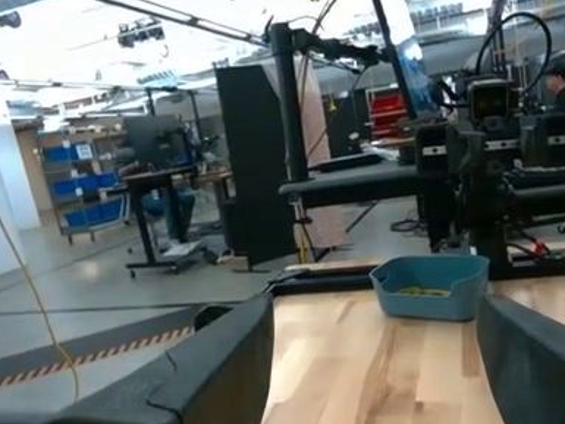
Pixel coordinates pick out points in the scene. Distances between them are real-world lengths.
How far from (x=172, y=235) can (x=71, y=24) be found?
8.367ft

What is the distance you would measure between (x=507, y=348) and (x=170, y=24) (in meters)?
5.77

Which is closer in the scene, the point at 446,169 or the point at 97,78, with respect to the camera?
the point at 446,169

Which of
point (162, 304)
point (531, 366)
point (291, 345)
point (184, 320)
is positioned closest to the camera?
point (531, 366)

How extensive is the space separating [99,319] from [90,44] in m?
3.30

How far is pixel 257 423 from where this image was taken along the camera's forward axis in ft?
0.30

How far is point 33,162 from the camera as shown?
623.9 cm

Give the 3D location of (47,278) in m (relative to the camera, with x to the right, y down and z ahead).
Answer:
(-2.503, 0.716, 5.355)

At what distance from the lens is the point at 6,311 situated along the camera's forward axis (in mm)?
4279

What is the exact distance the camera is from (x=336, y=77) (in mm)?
3806

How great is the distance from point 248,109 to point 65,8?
3.07 m

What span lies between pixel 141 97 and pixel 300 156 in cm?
493.6

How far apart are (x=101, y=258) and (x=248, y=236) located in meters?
2.54

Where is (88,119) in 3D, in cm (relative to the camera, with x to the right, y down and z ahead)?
(-226.7, -108.5, 592.1)

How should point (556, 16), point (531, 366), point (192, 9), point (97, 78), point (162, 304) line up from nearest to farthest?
point (531, 366), point (162, 304), point (556, 16), point (192, 9), point (97, 78)

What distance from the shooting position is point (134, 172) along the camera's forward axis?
15.498 ft

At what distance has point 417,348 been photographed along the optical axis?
0.54 m

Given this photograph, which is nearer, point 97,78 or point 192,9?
point 192,9

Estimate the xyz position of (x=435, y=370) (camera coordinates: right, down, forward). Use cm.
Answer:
(16.2, 16.9, 48.4)

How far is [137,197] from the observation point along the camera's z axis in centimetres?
475.5

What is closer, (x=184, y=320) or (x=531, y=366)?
(x=531, y=366)

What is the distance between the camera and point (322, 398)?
0.48m

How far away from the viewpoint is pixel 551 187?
33.88 inches
